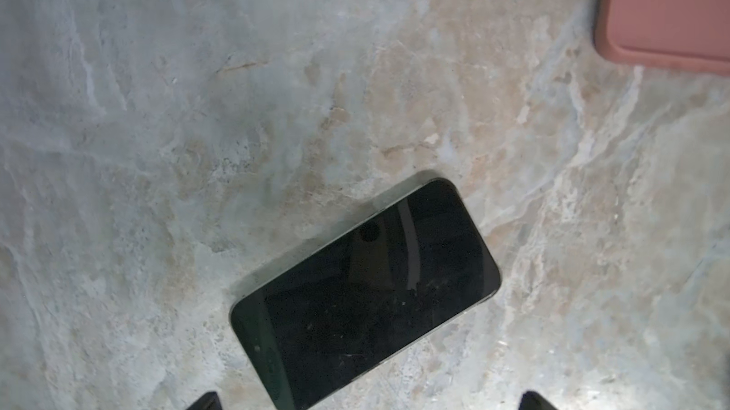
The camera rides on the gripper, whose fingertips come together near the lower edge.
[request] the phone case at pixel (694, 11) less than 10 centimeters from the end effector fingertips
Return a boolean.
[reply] false
